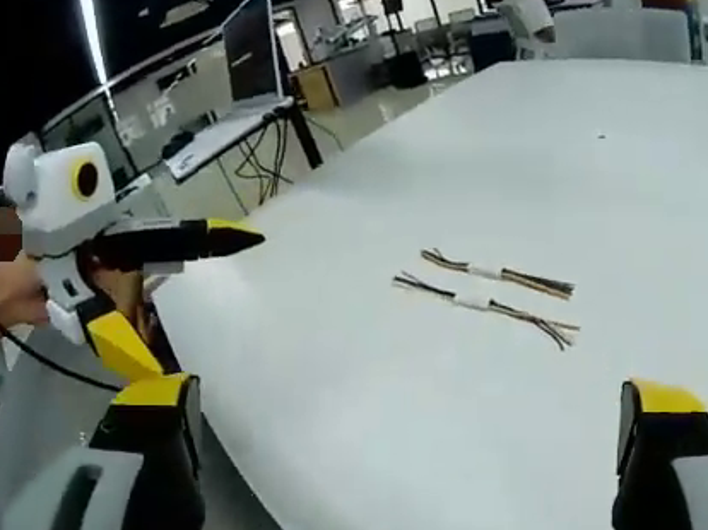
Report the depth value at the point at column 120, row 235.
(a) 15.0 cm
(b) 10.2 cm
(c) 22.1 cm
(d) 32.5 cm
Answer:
(c) 22.1 cm
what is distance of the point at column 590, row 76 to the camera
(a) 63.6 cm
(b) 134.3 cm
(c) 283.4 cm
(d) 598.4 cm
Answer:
(a) 63.6 cm
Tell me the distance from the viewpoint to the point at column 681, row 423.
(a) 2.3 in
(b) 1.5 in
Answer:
(a) 2.3 in
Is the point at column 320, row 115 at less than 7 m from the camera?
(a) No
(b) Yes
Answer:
(b) Yes
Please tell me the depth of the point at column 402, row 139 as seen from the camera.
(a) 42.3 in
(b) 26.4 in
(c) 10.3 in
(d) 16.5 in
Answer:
(b) 26.4 in
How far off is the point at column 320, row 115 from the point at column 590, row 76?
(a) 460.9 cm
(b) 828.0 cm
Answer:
(a) 460.9 cm
